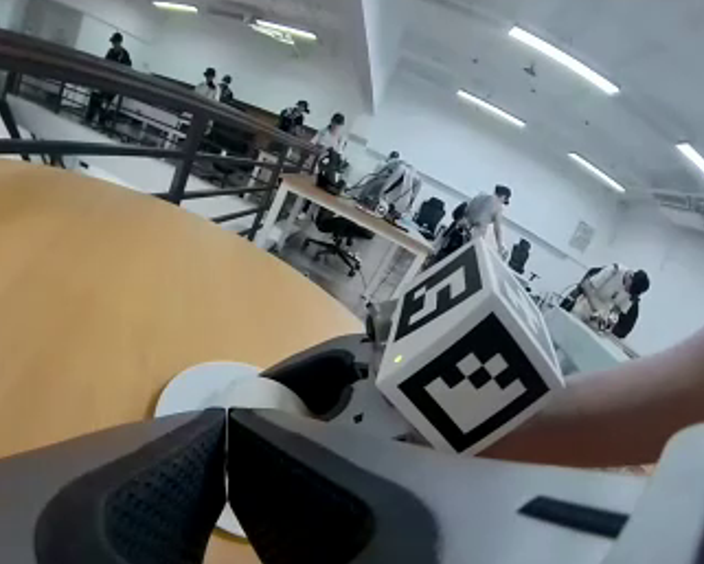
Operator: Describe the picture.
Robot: A gripper with dark fingertips is over a round wooden-coloured table beside a cube with black-and-white markers and someone's arm, while several people work in a bright room behind.
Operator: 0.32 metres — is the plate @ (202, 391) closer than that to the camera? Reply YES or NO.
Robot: YES.
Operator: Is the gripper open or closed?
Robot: It looks closed
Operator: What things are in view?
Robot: Gripper, marker cube, table, round white object, arm, railing, desks, chairs, people, ceiling lights
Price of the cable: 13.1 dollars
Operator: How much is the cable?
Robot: 13.1 dollars
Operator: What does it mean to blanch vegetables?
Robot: Boil briefly, then cool in ice water
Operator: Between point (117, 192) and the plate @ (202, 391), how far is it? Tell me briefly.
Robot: I get 0.47 metres.
